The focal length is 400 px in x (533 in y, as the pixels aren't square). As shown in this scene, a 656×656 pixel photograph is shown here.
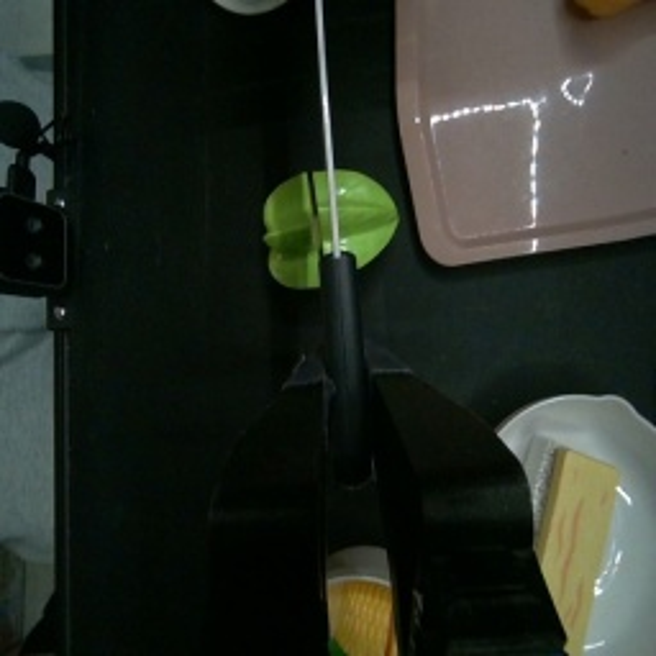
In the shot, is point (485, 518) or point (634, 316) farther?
point (634, 316)

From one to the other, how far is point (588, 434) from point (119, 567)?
0.954ft

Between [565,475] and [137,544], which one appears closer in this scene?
[565,475]

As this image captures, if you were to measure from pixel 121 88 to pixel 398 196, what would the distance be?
8.14 inches

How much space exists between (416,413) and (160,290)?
0.733 ft

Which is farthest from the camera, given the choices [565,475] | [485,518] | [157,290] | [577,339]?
[157,290]

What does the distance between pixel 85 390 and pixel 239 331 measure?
0.372 feet

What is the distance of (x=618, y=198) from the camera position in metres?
0.224

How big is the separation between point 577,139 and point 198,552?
11.61 inches

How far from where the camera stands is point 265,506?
72 millimetres

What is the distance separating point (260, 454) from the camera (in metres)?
0.083

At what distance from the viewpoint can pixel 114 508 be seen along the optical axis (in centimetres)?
26.5

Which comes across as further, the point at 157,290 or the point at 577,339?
the point at 157,290

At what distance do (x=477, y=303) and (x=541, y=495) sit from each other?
84 millimetres

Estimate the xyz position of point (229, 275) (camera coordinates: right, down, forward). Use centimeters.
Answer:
(-6.6, -2.5, 26.4)

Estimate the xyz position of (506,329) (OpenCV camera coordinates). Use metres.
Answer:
(0.102, 0.001, 0.233)

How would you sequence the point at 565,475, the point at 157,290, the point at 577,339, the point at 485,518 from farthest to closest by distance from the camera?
the point at 157,290 → the point at 577,339 → the point at 565,475 → the point at 485,518

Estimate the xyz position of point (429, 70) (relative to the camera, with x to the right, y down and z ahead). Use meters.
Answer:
(0.059, -0.115, 0.239)

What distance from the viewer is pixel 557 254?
0.759ft

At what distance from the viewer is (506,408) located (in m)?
0.232

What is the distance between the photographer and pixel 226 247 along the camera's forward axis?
266mm

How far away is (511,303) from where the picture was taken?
23.3cm

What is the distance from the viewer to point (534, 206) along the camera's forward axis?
0.744 feet
